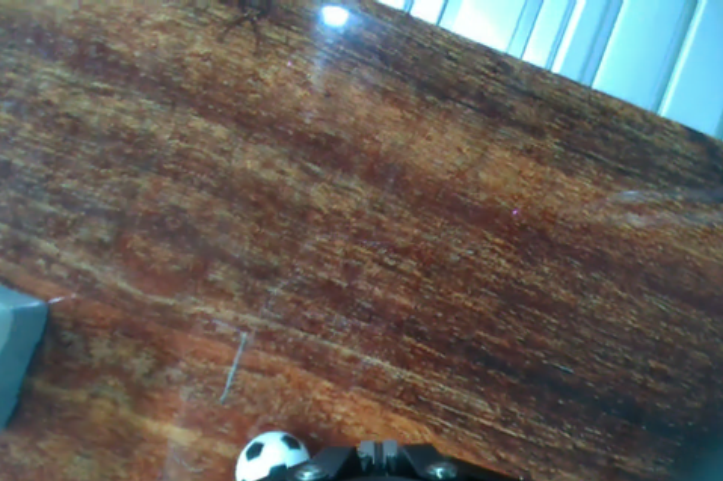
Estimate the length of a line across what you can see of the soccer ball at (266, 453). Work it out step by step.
Real span ≈ 3.1 cm
Edges: (236, 466), (299, 441)
Span in pixels = √((299 - 236)² + (466 - 441)²) = 68 px
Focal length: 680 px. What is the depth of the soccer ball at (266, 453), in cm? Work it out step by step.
Depth = focal length × real span / span in pixels = 680 × 3.1 / 68 = 31.0 cm
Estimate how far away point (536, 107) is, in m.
0.35
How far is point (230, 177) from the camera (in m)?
0.34
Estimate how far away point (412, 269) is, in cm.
34.8
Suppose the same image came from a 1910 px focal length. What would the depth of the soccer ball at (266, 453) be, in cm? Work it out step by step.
Depth = focal length × real span / span in pixels = 1910 × 3.1 / 68 = 87.1 cm
